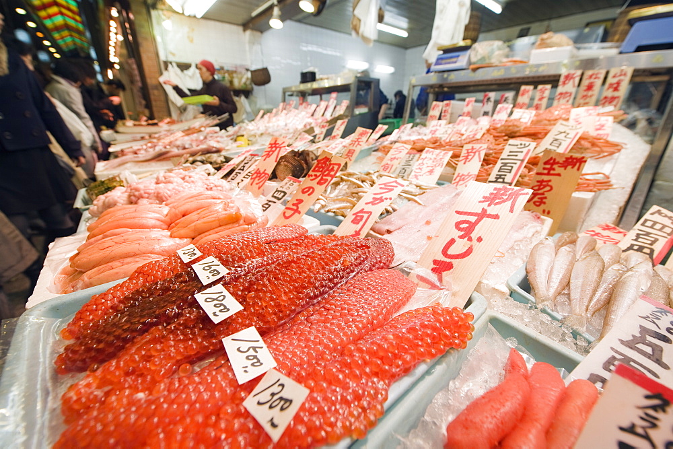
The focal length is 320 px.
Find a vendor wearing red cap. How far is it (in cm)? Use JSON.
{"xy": [213, 91], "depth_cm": 316.4}
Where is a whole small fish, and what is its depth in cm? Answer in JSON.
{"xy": [583, 287], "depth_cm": 63.5}
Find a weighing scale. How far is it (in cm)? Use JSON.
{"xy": [453, 57], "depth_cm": 208.2}
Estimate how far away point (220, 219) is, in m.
0.80
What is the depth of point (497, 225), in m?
0.62
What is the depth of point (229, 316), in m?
0.45
